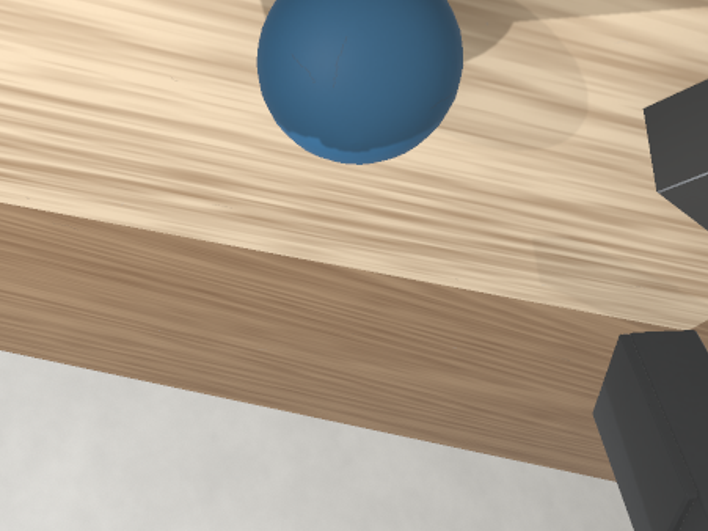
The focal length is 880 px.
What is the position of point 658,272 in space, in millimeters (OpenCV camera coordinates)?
(103, 2, 313)

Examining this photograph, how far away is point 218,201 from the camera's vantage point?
0.911 ft

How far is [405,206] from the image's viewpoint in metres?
0.278

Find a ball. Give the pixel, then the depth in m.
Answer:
(360, 58), 0.165 m

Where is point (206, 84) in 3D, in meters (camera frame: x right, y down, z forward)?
(-0.038, -0.047, 0.226)

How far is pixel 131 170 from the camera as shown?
26.2 centimetres

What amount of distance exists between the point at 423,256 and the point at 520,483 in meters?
0.561

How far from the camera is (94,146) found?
25.2cm

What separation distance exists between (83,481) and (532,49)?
512 millimetres

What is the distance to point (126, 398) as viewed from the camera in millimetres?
660

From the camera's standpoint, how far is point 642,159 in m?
0.254

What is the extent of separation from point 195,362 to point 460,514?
1.423 ft

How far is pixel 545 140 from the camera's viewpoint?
247 millimetres

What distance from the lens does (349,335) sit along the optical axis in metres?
0.373
